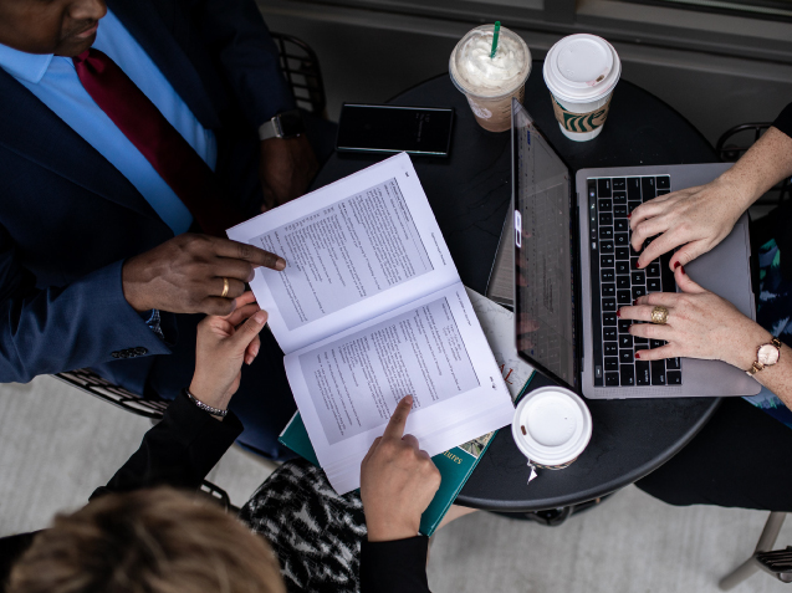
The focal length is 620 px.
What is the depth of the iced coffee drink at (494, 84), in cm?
103.5
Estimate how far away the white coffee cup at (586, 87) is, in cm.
100.2
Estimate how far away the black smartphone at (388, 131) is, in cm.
120.5
